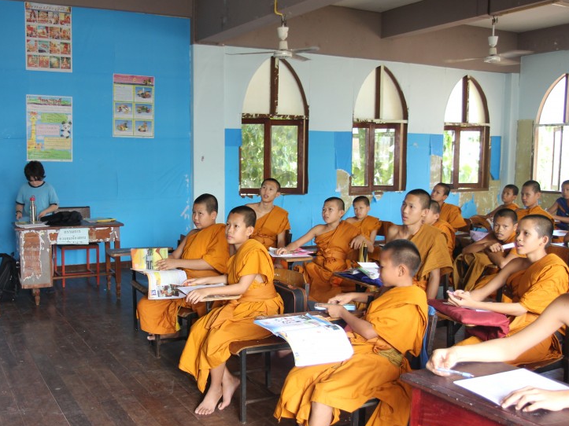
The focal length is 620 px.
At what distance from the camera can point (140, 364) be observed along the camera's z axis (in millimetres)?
3927

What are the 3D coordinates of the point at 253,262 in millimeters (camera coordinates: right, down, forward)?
(-169, 269, 3359)

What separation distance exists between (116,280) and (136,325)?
1.11 meters

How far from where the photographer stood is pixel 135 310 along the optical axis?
467 centimetres

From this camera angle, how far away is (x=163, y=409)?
324 cm

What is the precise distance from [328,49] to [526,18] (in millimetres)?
3001

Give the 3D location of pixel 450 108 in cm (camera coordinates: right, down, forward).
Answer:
(266, -167, 1009)

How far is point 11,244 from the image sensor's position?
652cm

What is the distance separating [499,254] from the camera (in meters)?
4.43

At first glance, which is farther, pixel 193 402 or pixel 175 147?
pixel 175 147

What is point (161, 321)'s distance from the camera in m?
4.05

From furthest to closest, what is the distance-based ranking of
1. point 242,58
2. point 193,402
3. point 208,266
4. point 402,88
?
point 402,88, point 242,58, point 208,266, point 193,402

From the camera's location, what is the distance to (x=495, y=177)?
34.8ft

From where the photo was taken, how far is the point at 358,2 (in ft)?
27.1

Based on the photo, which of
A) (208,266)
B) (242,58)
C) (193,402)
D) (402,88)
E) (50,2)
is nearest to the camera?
(193,402)

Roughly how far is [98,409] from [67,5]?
5.00 meters

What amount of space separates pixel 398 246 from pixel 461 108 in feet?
26.3

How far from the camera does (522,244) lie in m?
3.32

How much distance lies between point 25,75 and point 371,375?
550 cm

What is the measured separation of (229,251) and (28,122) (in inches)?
143

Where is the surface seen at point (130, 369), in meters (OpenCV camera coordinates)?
(-0.97, 0.99, 3.82)

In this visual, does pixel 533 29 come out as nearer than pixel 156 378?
No

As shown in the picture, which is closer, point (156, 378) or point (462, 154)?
point (156, 378)
